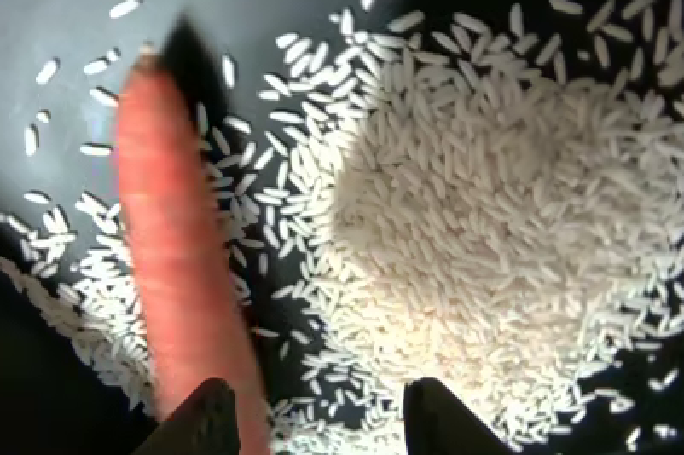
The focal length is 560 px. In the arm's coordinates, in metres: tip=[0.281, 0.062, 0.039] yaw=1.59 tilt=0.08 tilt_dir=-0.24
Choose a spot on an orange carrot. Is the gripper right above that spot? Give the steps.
Orange carrot: at (179, 244)
Where the gripper would land: (314, 247)
Offset right in the picture ≈ -0.029 m
Offset up in the picture ≈ 0.010 m
Picture right, in the arm's axes = (cos(yaw), sin(yaw)) = (cos(1.59), sin(1.59)) = (-0.019, 1.000)
Picture up, in the arm's axes = (-sin(yaw), cos(yaw)) = (-1.000, -0.019)
Move = offset right × picture right + offset up × picture up = -0.029 × (-0.019, 1.000) + 0.010 × (-1.000, -0.019) = (-0.009, -0.029) m
Goal = tip + move = (0.281, 0.062) + (-0.009, -0.029) = (0.272, 0.033) m
Length of the move = √((-0.009)² + (-0.029)²) = 0.030 m
Lined up (within 0.02 m)? 0.030 ≥ 0.02, so no
